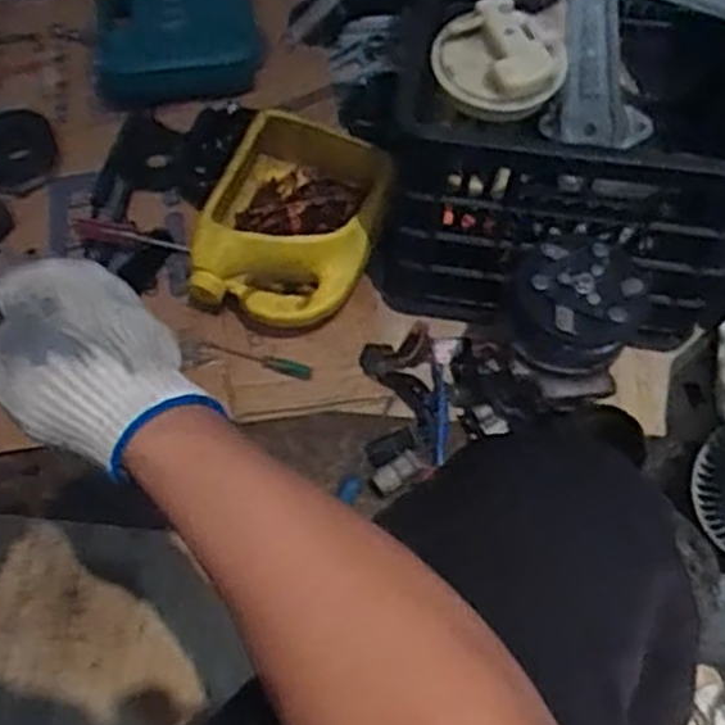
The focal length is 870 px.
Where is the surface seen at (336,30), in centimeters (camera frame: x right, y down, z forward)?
(-3.4, -40.8, 111.0)

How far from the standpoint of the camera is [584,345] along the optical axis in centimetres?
77.7

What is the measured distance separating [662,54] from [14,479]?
994mm

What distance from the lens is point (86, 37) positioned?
1083 mm

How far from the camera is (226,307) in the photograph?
3.016 ft

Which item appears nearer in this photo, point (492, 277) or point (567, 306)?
point (567, 306)

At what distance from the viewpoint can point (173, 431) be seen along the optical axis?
35.9 cm

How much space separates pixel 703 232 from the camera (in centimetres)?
81.5

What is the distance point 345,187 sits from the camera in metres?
0.98

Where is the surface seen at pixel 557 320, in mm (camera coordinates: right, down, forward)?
(163, -34, 756)

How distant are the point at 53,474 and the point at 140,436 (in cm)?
56.7

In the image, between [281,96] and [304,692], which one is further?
[281,96]

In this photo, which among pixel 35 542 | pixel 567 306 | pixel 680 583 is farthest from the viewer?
pixel 35 542

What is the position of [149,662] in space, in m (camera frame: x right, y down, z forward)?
(-0.199, 0.282, 0.791)

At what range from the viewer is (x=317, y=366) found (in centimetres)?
92.9

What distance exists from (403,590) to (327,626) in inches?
1.33

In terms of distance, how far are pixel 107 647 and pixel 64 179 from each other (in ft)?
1.76

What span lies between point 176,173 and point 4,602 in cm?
50.6

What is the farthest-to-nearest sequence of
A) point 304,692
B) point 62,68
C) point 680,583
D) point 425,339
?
point 62,68 > point 425,339 > point 680,583 > point 304,692

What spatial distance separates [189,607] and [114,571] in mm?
86

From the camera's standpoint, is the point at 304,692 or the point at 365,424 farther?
the point at 365,424

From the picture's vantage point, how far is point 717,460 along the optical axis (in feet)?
2.70

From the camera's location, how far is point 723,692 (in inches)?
31.43
